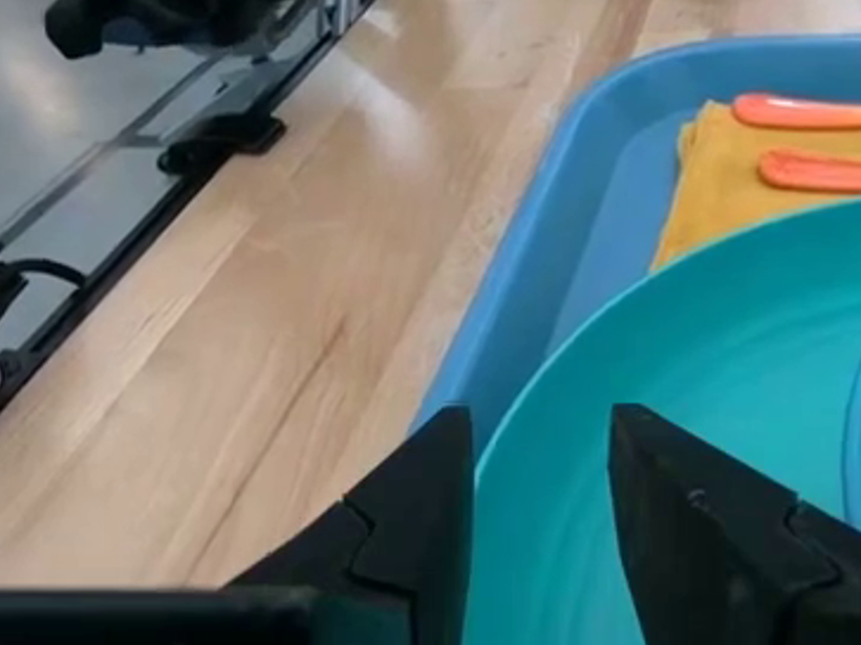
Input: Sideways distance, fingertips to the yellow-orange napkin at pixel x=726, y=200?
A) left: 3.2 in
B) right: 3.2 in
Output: B
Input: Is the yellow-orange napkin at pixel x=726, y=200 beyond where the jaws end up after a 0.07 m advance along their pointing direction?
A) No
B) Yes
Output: B
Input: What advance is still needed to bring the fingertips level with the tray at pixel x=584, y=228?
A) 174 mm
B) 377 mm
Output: A
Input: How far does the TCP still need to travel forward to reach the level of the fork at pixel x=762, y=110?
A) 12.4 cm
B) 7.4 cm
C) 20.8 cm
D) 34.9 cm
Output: C
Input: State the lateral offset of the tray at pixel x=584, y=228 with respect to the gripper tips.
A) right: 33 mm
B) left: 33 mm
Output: A
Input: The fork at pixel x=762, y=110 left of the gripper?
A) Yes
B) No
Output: B
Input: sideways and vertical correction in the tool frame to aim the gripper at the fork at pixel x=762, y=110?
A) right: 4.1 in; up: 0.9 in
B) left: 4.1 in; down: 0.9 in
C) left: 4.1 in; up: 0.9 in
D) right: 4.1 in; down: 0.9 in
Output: A
